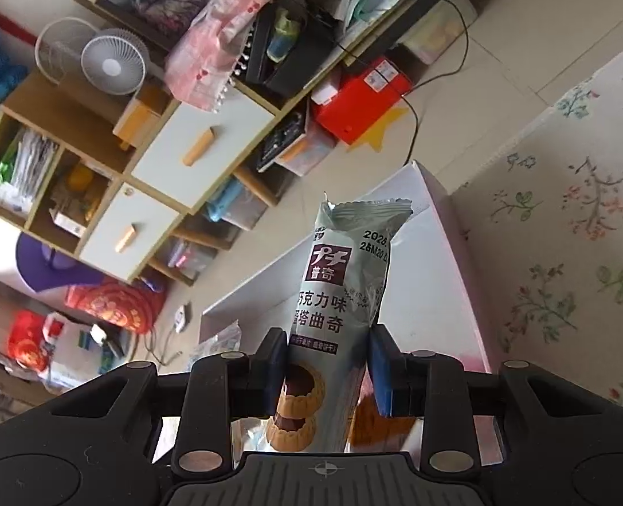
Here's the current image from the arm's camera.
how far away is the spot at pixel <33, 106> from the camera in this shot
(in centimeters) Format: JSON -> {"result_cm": 89.3}
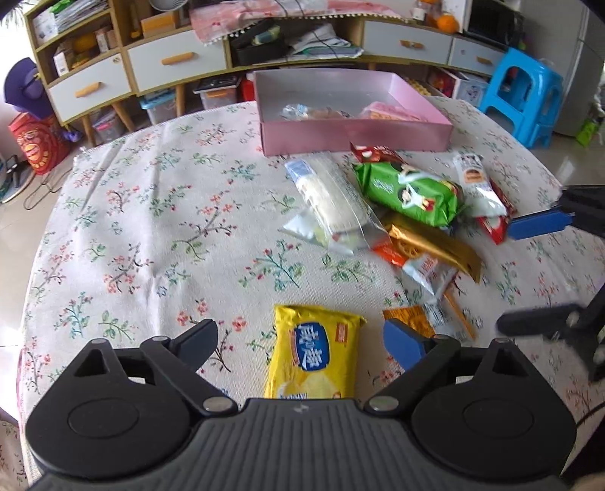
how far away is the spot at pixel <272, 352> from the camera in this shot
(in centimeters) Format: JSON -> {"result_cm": 18.7}
